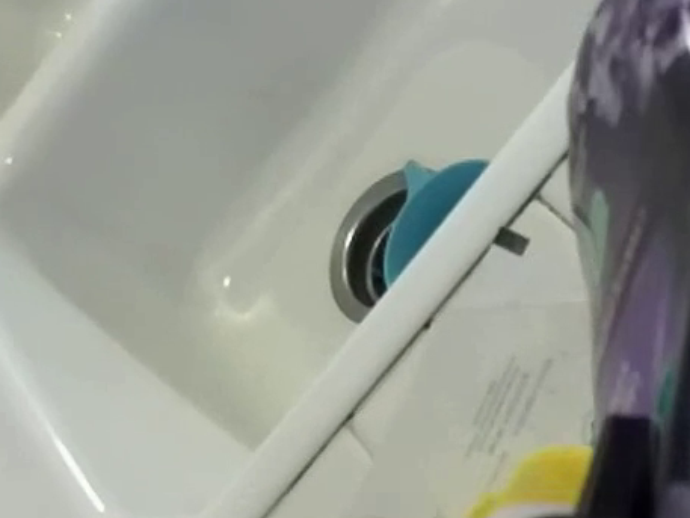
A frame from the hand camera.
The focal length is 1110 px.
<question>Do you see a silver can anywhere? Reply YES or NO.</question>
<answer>NO</answer>
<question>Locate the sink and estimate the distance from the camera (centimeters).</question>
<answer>(310, 88), 81.6 cm</answer>
